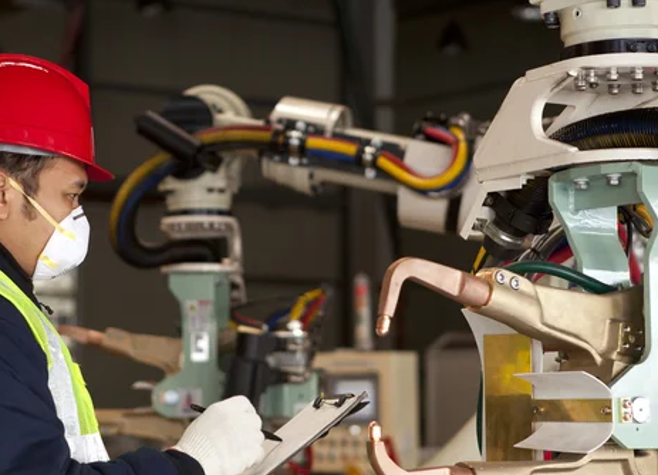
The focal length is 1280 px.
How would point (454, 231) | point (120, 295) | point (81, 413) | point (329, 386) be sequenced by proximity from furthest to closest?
point (120, 295)
point (329, 386)
point (454, 231)
point (81, 413)

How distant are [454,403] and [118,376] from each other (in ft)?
14.8

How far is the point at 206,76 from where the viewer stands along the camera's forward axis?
40.8ft

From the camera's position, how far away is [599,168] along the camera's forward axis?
6.63ft

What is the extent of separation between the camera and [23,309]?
6.26ft

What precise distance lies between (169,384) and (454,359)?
427cm

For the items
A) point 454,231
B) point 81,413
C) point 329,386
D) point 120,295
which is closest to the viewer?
point 81,413

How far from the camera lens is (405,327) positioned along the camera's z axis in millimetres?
12569

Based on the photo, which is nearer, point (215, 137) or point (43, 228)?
point (43, 228)

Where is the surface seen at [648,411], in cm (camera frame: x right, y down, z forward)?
(47, 26, 190)

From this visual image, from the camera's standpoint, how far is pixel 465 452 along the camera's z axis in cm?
304

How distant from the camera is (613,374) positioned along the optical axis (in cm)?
192

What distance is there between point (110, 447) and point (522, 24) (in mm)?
8355

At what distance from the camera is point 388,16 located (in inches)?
430

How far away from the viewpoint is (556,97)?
214 cm

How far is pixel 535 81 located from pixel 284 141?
1.80m

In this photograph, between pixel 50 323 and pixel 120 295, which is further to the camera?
pixel 120 295

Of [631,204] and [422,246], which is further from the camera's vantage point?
[422,246]

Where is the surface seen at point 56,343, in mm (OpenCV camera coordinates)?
(-425, 165, 1988)

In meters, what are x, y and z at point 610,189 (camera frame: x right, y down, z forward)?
(0.45, -0.08, 2.05)

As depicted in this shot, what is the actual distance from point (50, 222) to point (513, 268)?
0.75m

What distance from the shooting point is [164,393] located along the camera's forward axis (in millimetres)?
4141

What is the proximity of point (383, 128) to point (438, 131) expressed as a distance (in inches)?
288
